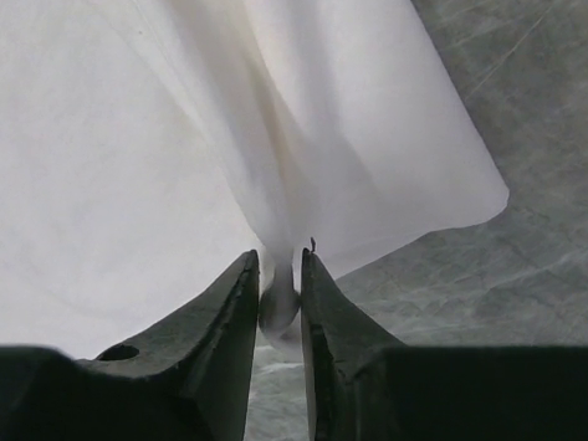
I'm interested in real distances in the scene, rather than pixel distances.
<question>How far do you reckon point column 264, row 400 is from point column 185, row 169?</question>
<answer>about 148 millimeters</answer>
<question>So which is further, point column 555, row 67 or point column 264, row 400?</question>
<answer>point column 264, row 400</answer>
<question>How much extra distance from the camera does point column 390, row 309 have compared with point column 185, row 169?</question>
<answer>about 43 millimeters</answer>
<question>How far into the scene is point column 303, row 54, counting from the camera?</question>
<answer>about 136 millimeters</answer>
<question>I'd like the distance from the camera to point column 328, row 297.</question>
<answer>about 105 millimeters</answer>
